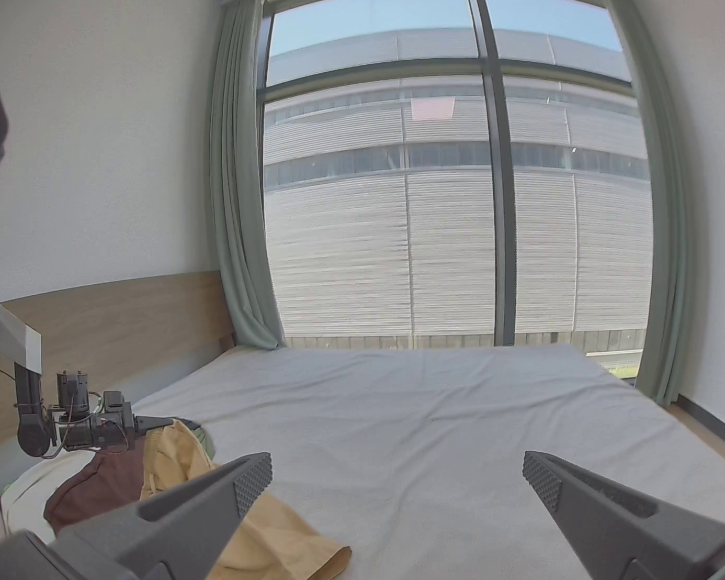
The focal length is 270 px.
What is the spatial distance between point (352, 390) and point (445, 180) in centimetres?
120.2

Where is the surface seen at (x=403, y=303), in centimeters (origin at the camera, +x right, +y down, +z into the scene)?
(22.8, 7.4, 151.9)

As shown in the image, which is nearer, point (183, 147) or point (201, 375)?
point (201, 375)

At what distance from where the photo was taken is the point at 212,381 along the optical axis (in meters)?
1.085

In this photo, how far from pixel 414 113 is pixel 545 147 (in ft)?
2.516

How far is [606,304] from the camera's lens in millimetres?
1162

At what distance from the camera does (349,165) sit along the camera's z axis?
1519 mm

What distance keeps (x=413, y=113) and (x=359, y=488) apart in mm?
1753

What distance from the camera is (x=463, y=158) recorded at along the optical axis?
1.400 metres

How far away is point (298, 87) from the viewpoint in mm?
1513

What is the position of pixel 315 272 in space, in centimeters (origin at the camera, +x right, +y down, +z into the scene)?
(-27.4, -10.4, 159.1)

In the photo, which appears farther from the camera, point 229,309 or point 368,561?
point 229,309

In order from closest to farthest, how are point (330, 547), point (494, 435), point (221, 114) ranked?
point (330, 547), point (494, 435), point (221, 114)

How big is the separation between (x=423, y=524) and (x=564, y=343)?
129.3cm

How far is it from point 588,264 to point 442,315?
2.914 feet

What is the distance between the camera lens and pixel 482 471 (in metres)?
0.471

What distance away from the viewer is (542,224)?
4.051ft

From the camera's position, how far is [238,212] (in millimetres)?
1484

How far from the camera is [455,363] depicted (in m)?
1.115

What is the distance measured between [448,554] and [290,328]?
4.828ft

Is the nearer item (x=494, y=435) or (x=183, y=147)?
(x=494, y=435)

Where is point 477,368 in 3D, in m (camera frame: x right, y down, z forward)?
(0.480, 0.325, 1.041)

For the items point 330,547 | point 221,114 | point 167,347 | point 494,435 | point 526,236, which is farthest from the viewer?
point 221,114
